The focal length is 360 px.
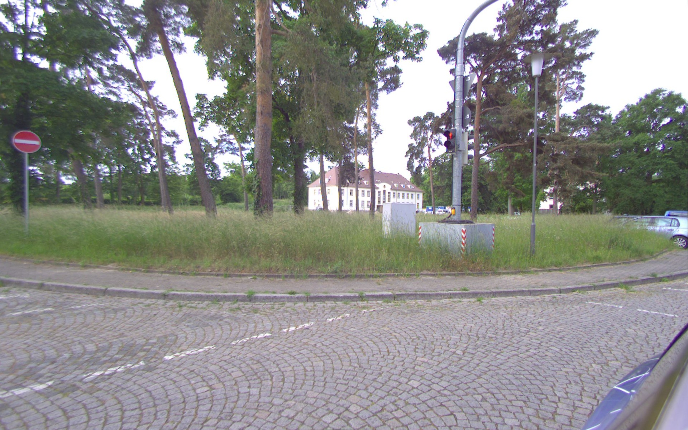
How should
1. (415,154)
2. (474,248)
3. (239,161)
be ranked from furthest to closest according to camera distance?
(415,154) > (239,161) > (474,248)

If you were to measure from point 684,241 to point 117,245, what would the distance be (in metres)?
22.0

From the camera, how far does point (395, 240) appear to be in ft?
29.5

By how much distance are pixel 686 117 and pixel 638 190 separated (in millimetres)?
18488

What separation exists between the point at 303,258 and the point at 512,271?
4.92m

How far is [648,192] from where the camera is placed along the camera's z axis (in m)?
70.3

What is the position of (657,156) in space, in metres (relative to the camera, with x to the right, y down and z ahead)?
(62.02, -10.17, 69.31)

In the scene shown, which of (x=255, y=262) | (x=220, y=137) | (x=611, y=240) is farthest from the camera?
(x=220, y=137)

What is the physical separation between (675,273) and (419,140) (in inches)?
2684

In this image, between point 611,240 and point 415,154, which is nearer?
point 611,240

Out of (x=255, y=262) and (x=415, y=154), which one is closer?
(x=255, y=262)

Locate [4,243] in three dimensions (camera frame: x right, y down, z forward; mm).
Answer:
(-9302, 870, 9873)

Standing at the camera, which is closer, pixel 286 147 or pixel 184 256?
pixel 184 256

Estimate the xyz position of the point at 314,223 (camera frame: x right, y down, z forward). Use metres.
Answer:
(-0.67, 0.31, 9.65)

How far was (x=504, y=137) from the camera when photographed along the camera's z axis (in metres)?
25.7

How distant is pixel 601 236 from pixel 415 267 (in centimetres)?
713

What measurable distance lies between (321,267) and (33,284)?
5512 millimetres

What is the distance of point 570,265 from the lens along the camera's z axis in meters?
9.19

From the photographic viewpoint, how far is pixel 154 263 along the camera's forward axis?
25.7 ft

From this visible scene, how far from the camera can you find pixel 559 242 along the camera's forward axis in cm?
1037

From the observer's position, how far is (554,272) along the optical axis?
8.67m

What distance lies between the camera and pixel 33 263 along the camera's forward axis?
28.1 feet

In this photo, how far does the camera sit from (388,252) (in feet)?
28.3
